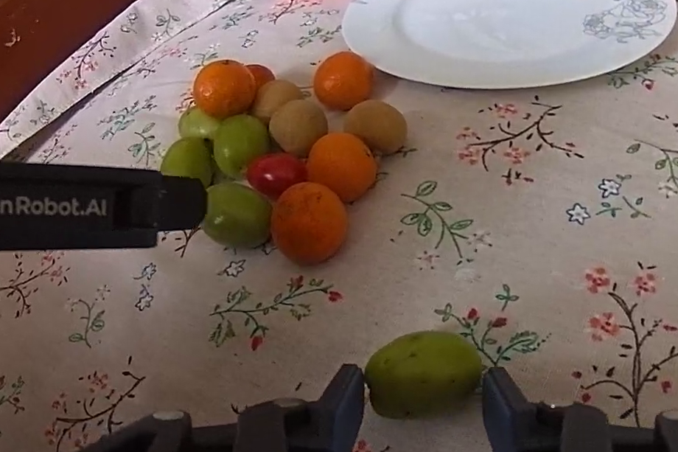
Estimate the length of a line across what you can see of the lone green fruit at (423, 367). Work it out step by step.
Actual span ≈ 2.3 cm
Edge pixels: (416, 332), (433, 415)
Span in pixels = √((433 − 416)² + (415 − 332)²) = 85 px
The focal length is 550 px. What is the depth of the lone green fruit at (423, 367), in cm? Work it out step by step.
Distance from the camera = focal length × actual span / span in pixels = 550 × 2.3 / 85 = 14.9 cm
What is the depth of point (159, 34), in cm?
42.3
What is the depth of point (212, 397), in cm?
18.8
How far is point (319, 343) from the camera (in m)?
0.196
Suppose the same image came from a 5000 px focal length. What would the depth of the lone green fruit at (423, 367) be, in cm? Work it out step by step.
Distance from the camera = focal length × actual span / span in pixels = 5000 × 2.3 / 85 = 135.3 cm
